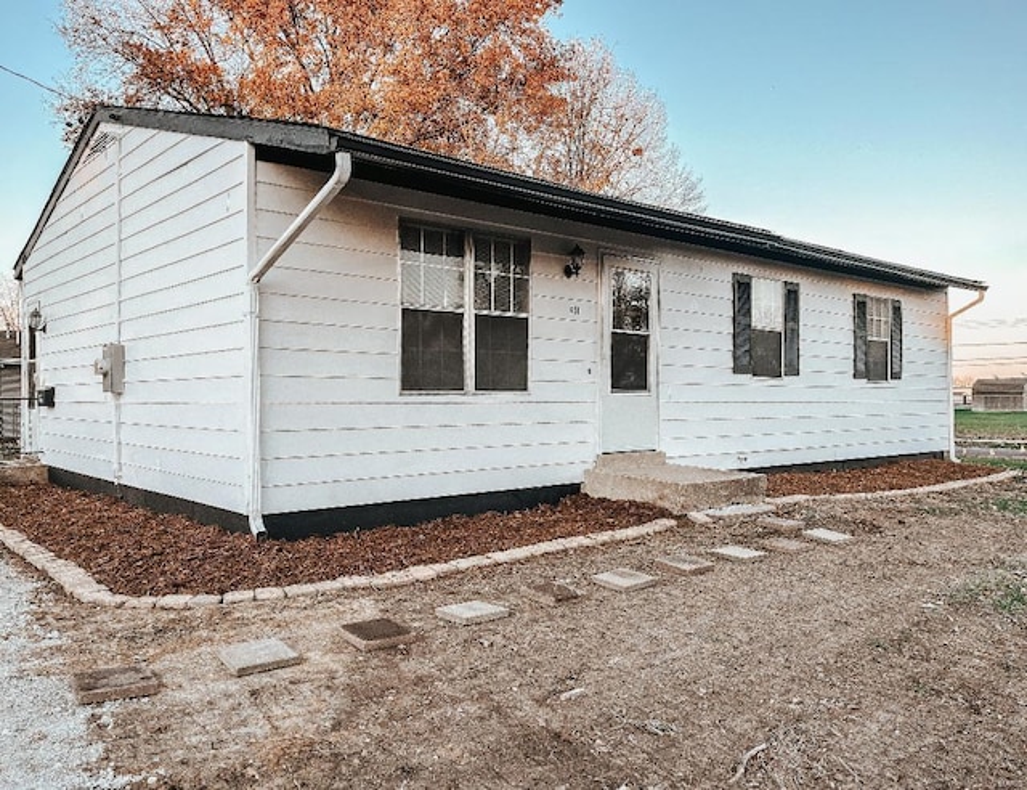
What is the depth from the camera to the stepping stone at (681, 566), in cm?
422.3
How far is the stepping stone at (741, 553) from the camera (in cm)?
462.1
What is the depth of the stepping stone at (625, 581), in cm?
391.8
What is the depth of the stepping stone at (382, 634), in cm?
300.6
